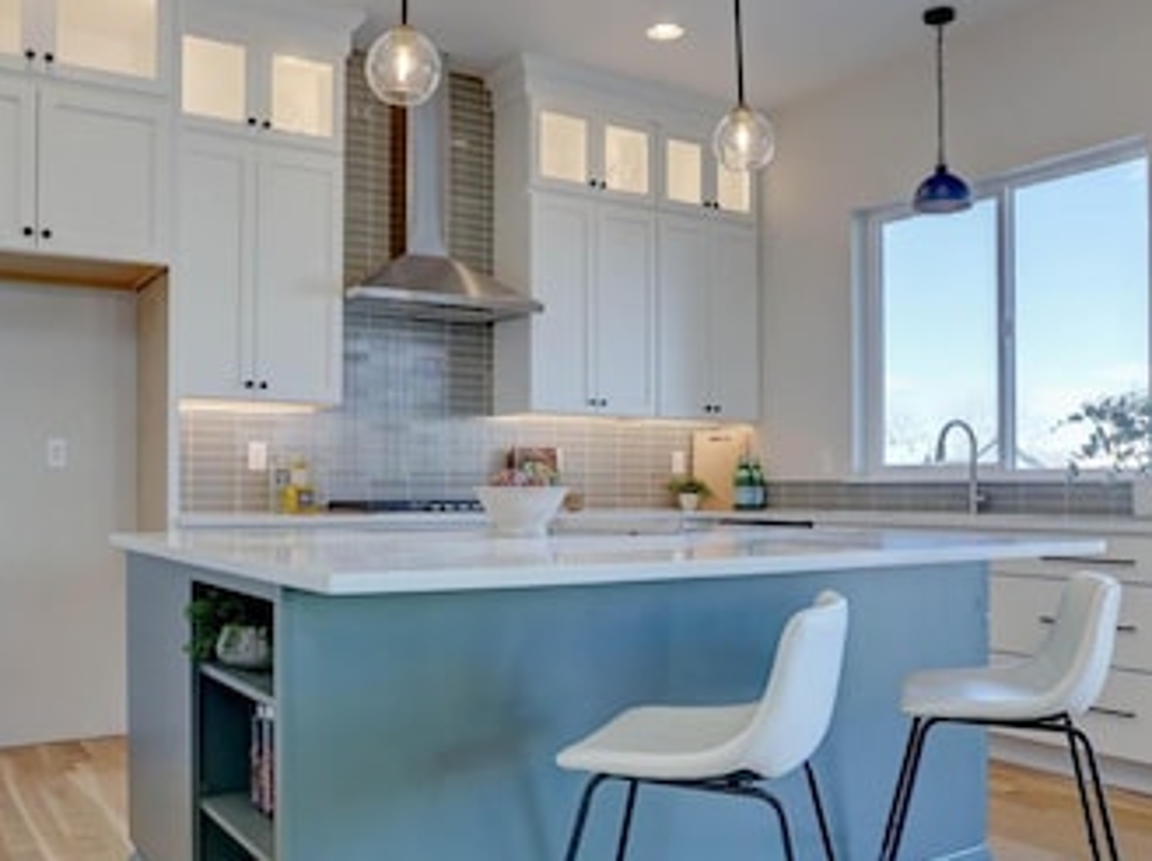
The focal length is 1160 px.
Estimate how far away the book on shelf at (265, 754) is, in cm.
231.3
